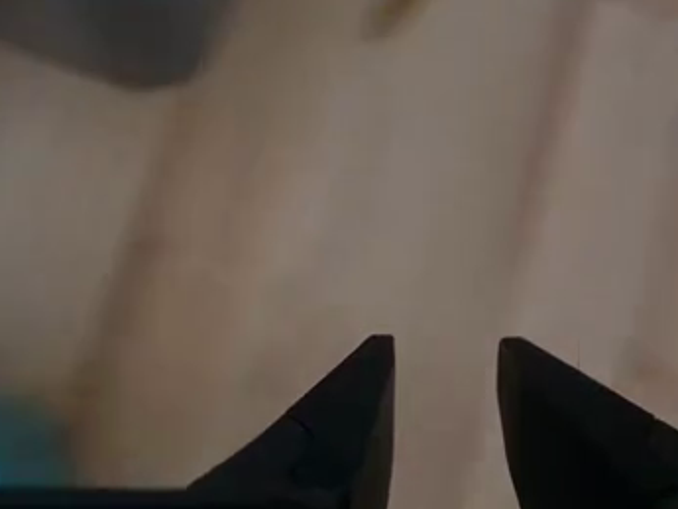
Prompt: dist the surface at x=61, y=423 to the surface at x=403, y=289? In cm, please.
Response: It's about 12.0 centimetres.

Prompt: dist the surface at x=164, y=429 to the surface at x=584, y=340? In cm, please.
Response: It's about 15.1 centimetres.

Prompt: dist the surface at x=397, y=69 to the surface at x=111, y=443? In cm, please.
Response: It's about 16.3 centimetres.

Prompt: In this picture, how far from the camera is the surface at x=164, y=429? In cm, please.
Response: I'd estimate 21.3 centimetres.

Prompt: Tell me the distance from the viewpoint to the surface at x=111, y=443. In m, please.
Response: About 0.212 metres from the camera.

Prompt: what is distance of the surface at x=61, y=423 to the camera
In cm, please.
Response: It's roughly 21.1 centimetres from the lens.

